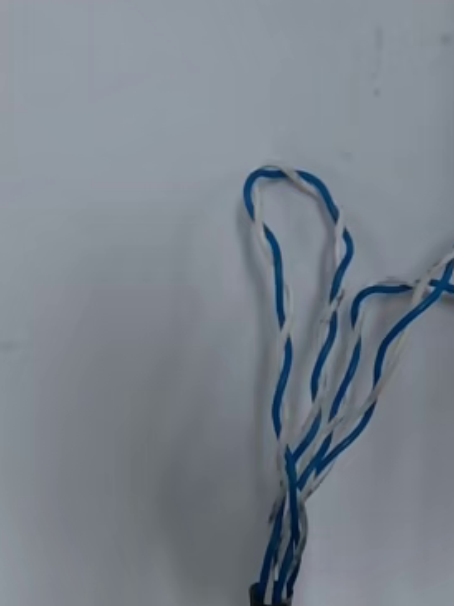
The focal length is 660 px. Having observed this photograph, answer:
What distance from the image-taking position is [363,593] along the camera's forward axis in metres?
0.112

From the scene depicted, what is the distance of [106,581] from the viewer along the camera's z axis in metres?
0.116

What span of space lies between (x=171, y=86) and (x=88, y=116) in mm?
13

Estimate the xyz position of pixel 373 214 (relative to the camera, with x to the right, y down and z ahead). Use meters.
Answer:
(0.023, -0.014, 0.102)

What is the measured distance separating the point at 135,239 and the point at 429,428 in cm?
5.7

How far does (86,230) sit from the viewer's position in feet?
0.349

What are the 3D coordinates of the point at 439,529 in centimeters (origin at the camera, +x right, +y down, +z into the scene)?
(3.8, 4.0, 10.9)

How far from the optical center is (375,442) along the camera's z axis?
108 millimetres

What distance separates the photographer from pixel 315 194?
0.103 meters

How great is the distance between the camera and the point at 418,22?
98mm

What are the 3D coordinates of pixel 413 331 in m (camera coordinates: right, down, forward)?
(0.030, 0.005, 0.105)

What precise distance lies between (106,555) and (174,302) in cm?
4.8

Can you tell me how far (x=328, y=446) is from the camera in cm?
10.8

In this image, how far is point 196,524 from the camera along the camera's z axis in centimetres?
11.3

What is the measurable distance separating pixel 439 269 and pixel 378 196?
0.049 feet

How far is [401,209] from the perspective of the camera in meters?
0.102

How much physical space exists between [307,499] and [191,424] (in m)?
0.024

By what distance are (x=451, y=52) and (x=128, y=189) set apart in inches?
2.04
